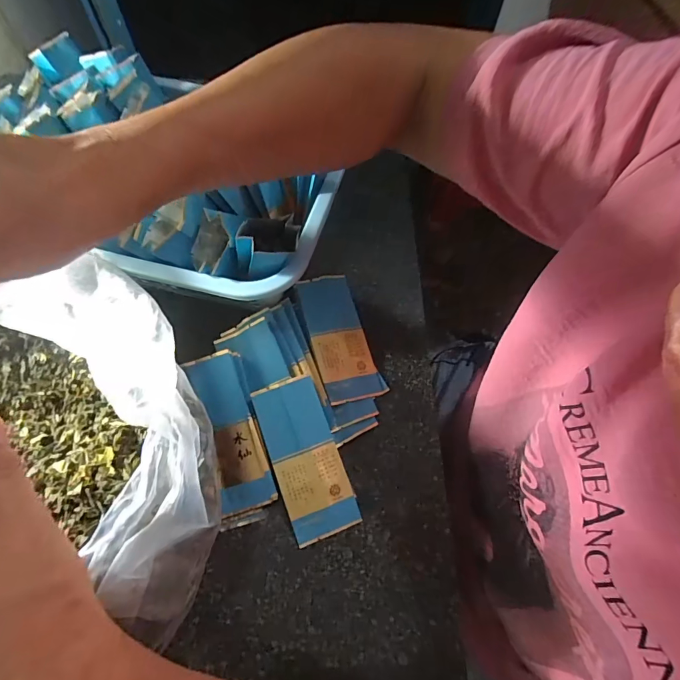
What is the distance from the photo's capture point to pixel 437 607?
0.992 feet

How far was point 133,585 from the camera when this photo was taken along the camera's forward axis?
0.678 ft

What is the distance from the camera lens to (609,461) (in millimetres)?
244

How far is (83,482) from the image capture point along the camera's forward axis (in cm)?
22.6

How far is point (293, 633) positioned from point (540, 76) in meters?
0.40

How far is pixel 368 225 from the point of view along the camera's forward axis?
0.48m

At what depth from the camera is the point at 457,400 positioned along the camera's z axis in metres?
0.48

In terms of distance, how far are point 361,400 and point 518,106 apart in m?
0.25

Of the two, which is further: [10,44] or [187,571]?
[10,44]

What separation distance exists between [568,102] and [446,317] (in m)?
0.37

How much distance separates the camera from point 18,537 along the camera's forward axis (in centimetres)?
17.6

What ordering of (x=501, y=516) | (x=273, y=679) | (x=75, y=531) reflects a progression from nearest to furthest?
(x=75, y=531)
(x=273, y=679)
(x=501, y=516)

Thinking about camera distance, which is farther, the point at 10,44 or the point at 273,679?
the point at 10,44

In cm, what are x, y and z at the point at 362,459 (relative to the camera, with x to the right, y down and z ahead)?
(2.0, 10.5, 35.5)

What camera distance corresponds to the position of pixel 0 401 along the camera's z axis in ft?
0.92

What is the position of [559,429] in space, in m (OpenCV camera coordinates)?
(0.144, 0.059, 0.266)

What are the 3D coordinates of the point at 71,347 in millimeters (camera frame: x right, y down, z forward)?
(-178, 5, 268)

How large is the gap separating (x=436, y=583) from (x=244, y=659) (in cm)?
15.0

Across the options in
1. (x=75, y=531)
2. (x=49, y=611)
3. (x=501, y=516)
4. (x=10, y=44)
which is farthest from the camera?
(x=10, y=44)

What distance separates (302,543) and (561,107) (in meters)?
0.34

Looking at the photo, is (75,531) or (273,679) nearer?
(75,531)

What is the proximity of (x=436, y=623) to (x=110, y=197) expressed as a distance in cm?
34.2

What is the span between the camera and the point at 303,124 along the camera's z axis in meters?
0.23
